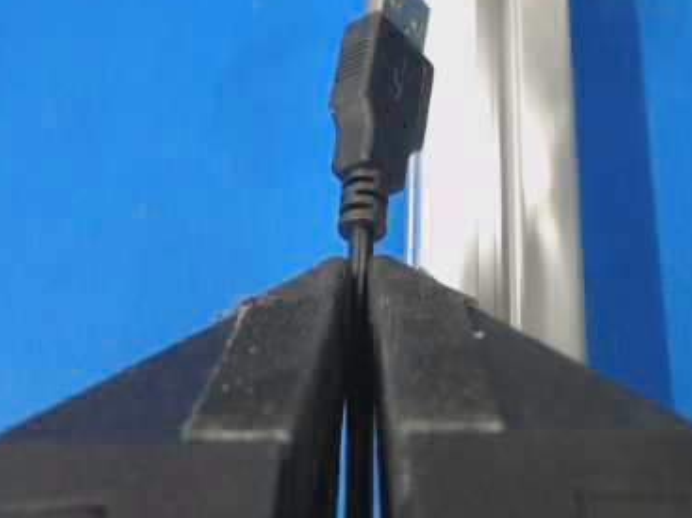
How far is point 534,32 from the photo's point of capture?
237 millimetres

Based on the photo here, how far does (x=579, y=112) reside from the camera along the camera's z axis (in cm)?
26.2

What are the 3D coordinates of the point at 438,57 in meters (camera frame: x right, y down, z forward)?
(0.018, -0.039, 0.235)

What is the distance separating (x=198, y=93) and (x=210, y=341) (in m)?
0.15

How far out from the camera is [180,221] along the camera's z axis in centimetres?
24.8

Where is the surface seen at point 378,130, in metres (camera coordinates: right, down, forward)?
(0.004, -0.016, 0.150)

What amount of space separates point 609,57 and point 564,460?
19.7cm

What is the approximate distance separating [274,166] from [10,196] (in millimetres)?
54

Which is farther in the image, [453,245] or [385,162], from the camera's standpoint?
[453,245]

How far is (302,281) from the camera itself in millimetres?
134

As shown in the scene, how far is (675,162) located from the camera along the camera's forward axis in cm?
25.8

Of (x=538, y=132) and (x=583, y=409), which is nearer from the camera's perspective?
(x=583, y=409)

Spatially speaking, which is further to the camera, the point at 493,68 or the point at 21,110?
the point at 21,110

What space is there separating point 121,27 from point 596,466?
0.680 feet

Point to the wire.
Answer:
(381, 106)

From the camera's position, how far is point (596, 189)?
254 mm

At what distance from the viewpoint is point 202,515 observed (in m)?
0.08

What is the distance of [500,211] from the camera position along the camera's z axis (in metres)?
0.23
